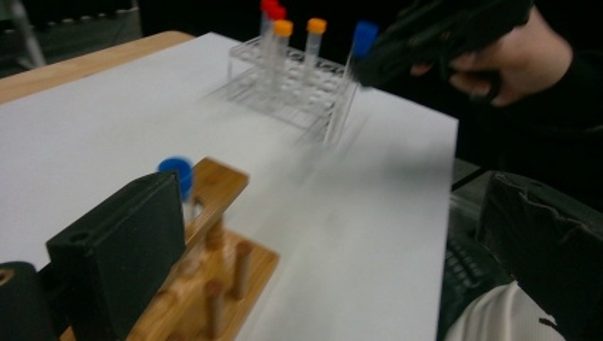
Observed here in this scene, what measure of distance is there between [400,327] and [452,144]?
1.011ft

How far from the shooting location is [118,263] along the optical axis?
0.060 meters

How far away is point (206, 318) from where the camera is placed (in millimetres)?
175

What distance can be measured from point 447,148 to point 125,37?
7.341 feet

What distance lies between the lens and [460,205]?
1331mm

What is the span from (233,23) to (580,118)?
4.165 feet

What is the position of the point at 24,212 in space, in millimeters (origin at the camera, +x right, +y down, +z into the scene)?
(-228, 34, 253)

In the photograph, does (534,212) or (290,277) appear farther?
(290,277)

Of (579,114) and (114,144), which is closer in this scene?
(579,114)

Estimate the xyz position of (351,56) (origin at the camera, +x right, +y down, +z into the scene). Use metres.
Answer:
(0.039, -0.090, 0.242)

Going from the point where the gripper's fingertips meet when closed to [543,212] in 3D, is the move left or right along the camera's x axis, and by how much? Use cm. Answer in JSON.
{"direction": "right", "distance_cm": 4.4}

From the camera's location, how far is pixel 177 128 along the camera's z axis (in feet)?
1.218

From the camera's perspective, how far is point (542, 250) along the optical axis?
6.8 centimetres

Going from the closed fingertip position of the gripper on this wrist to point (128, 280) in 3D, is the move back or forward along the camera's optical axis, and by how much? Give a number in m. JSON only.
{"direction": "back", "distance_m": 0.050}

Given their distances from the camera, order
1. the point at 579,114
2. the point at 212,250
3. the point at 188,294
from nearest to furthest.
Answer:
the point at 188,294
the point at 212,250
the point at 579,114

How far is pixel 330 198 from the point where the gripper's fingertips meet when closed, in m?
0.214

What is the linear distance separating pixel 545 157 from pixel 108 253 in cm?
40.6

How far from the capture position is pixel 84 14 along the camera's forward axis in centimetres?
204.9

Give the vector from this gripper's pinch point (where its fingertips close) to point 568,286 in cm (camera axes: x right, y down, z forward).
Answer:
(4.5, 1.6, -5.1)

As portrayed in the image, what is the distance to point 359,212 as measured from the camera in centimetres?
31.7

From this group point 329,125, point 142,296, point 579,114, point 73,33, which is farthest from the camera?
point 73,33

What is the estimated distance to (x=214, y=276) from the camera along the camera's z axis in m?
0.223

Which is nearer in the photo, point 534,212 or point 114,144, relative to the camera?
point 534,212

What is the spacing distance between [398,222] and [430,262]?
0.160 feet

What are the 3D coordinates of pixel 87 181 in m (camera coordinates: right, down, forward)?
(-0.201, 0.009, 0.288)

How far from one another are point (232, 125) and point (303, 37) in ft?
2.735

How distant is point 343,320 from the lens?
230mm
